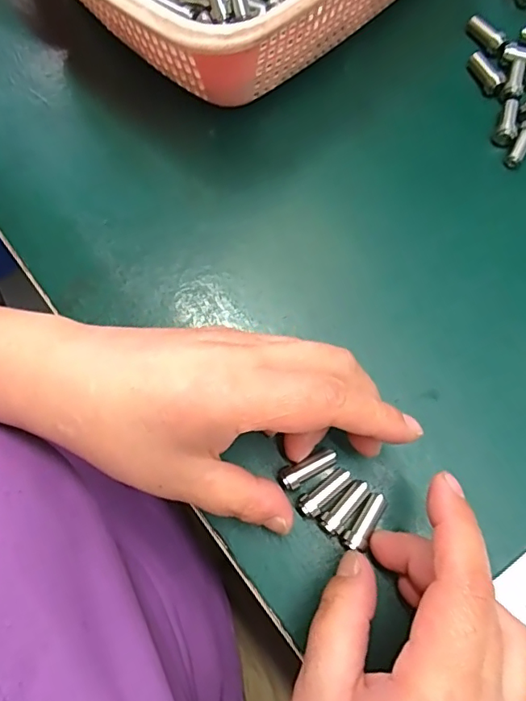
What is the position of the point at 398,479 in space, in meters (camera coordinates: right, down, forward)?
(0.064, 0.061, 0.248)

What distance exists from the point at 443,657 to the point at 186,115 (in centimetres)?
29.2

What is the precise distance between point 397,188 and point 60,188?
188mm

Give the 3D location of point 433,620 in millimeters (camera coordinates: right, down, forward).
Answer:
(55, 86, 168)

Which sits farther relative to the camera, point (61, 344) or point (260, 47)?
point (260, 47)

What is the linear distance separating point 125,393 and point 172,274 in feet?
0.343

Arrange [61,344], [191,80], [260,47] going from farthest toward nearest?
[191,80] → [260,47] → [61,344]

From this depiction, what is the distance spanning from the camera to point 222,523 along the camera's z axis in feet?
0.784

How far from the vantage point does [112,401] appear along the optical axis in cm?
19.2

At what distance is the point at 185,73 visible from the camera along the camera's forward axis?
284 mm

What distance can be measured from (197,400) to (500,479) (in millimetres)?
151

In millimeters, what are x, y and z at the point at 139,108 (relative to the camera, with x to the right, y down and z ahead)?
(-72, -142, 310)

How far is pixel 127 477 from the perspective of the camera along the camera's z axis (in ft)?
0.657

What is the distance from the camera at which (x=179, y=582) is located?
12.95 inches

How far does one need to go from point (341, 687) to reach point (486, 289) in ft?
0.639

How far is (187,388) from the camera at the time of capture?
0.188 metres

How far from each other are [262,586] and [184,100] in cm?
26.6

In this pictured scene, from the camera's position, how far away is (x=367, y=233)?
0.286 meters

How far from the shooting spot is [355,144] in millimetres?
295

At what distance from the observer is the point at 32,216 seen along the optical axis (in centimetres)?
29.0

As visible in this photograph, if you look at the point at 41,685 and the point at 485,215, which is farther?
the point at 485,215

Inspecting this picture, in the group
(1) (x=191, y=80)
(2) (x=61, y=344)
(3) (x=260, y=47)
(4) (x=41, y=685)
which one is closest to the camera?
(4) (x=41, y=685)

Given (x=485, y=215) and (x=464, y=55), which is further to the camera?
(x=464, y=55)
